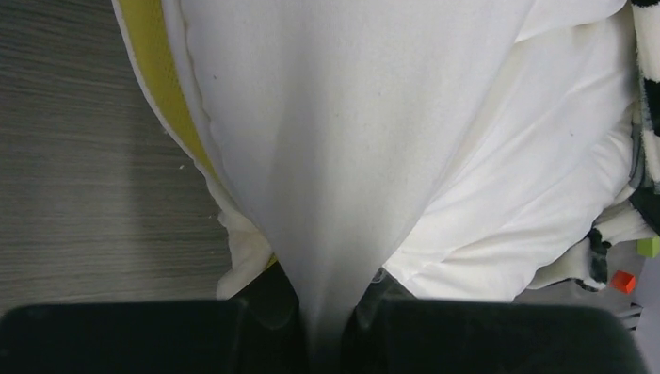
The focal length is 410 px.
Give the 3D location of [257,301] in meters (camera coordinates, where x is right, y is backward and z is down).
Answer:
(-0.014, -0.078, 0.022)

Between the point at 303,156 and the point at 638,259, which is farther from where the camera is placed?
the point at 638,259

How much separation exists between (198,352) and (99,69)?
279 mm

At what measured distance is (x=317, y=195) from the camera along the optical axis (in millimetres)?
85

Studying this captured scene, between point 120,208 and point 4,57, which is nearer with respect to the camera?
point 4,57

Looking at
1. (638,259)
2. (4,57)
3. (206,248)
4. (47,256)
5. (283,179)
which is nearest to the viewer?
(283,179)

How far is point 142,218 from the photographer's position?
0.294 m

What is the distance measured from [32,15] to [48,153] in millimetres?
81

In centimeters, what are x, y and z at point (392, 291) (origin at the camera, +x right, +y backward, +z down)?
(1.3, -8.3, 2.1)

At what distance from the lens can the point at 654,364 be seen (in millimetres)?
770

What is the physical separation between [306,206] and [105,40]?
240 millimetres

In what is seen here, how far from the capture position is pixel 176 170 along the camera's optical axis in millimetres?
298

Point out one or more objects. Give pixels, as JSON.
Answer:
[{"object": "white cloth", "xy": [358, 97]}]

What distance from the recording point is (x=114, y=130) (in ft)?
0.890

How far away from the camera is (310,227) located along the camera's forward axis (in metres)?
0.084

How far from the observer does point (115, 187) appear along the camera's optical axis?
281 mm

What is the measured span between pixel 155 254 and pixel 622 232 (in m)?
0.442

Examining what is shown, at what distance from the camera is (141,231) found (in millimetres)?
296
